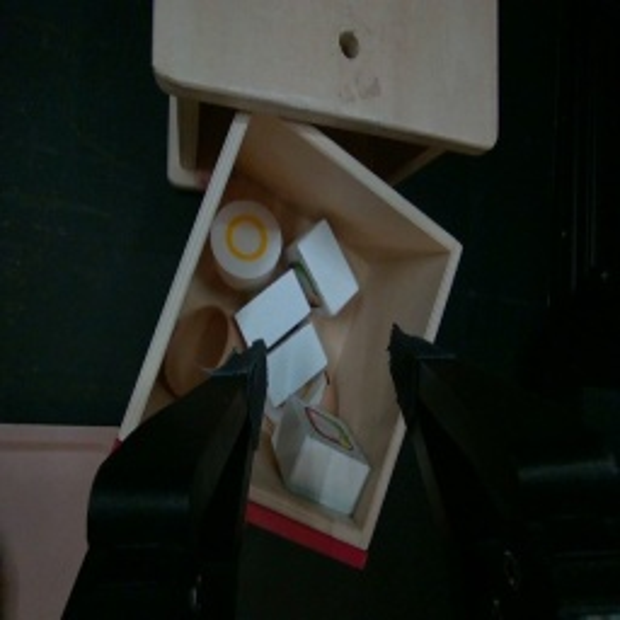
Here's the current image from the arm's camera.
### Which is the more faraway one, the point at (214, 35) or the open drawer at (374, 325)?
open drawer at (374, 325)

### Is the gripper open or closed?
It is open.

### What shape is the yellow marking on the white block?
The yellow marking is a ring.

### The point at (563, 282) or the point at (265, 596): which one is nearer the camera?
point at (265, 596)

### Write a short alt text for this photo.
A robot gripper hovers over a wooden drawer holding several small blocks.

